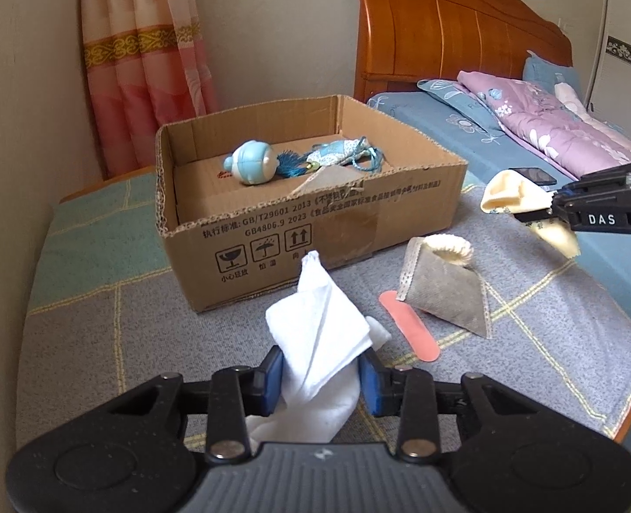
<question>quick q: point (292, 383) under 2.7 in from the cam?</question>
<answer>No.</answer>
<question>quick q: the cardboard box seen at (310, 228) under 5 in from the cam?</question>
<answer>No.</answer>
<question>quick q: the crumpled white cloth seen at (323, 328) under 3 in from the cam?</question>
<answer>No.</answer>
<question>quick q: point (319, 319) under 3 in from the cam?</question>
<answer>No.</answer>
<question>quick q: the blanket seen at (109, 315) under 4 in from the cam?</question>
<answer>No.</answer>
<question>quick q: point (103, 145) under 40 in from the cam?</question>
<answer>Yes.</answer>
